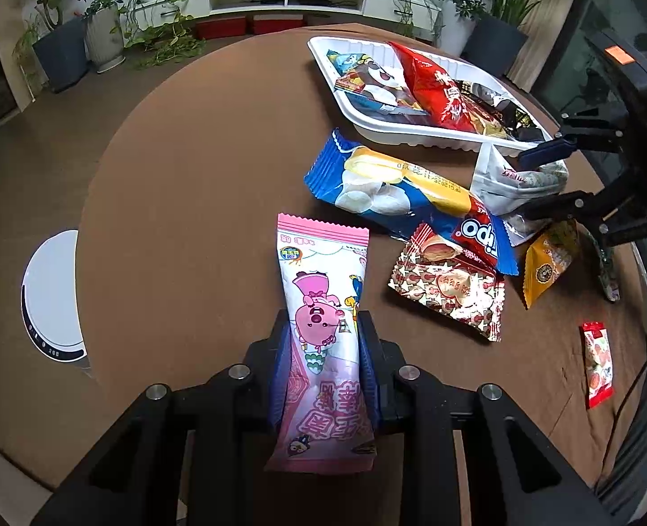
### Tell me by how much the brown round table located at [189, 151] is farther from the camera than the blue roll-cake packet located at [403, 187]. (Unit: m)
0.054 meters

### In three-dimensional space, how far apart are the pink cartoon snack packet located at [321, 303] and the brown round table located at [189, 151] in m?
0.172 meters

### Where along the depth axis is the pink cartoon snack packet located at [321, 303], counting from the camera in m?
0.113 meters

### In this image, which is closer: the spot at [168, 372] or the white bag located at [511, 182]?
the spot at [168, 372]

